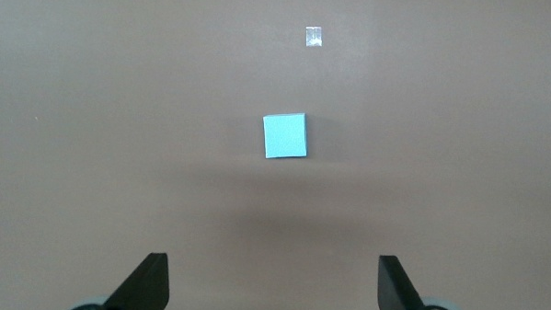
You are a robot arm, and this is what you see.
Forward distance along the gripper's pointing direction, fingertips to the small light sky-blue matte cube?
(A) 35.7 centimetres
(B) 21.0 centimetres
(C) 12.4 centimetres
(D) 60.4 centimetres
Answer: A
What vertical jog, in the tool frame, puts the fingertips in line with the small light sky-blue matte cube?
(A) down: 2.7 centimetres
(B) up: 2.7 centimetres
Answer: B
